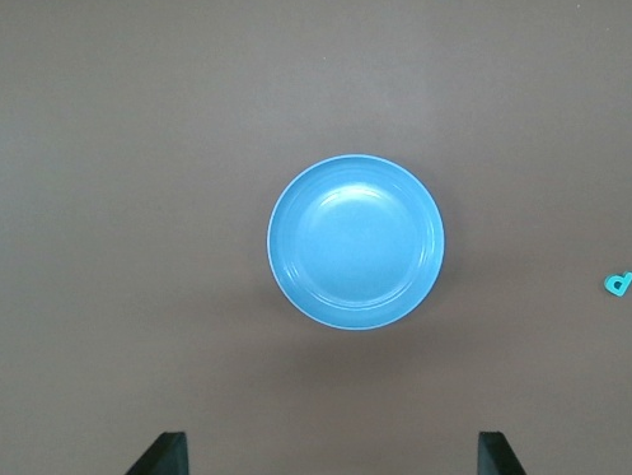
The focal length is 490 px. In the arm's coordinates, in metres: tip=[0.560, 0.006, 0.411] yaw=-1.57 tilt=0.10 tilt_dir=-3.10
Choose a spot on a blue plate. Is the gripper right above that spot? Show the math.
Blue plate: at (356, 226)
Going straight down, the gripper lands at: (354, 244)
Offset right in the picture ~ 0.003 m
Offset up in the picture ~ 0.021 m
Picture right, in the arm's axes = (cos(yaw), sin(yaw)) = (cos(-1.57), sin(-1.57)) = (0.001, -1.000)
Picture up, in the arm's axes = (-sin(yaw), cos(yaw)) = (1.000, 0.001)
Move = offset right * picture right + offset up * picture up = 0.003 * (0.001, -1.000) + 0.021 * (1.000, 0.001) = (0.021, -0.003) m
New position = tip + move = (0.560, 0.006) + (0.021, -0.003) = (0.581, 0.003) m
Length of the move = sqrt(0.021**2 + (-0.003)**2) = 0.021 m
Lined up (within 0.02 m)? 0.021 >= 0.02, so no
